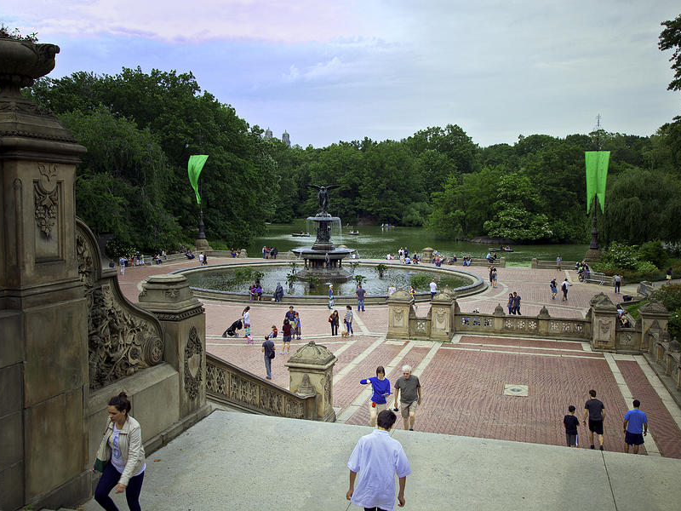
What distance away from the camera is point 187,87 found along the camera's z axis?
54.7 meters

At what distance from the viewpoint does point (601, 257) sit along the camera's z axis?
41.9 m

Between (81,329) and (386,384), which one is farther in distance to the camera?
(386,384)

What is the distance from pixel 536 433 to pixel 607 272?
28.4 metres

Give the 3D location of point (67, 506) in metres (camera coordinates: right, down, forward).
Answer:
(-2.39, 2.20, 4.98)

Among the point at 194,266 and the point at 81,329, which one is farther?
the point at 194,266

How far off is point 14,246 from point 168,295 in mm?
2565

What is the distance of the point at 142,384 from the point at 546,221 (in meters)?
72.0

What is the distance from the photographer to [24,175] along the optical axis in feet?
14.5

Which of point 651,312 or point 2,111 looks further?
point 651,312

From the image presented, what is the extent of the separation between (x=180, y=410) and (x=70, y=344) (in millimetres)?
2290

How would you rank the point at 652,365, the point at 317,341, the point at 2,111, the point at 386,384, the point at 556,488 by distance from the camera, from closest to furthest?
the point at 2,111 < the point at 556,488 < the point at 386,384 < the point at 652,365 < the point at 317,341

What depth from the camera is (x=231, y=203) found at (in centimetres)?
5614

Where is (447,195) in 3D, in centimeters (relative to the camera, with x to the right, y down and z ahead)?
(1494, -839, 8015)

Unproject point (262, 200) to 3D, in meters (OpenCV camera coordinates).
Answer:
(-8.70, -6.13, 63.67)

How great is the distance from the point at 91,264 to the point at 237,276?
28447 millimetres

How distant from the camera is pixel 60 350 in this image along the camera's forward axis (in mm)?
4804

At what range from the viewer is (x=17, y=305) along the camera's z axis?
4466mm

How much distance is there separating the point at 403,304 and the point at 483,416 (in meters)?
8.26

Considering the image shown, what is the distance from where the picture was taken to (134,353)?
6.17 metres

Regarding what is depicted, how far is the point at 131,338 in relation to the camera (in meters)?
6.13

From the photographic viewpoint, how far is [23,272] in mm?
4474

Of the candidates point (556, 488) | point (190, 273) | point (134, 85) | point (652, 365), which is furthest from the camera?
point (134, 85)
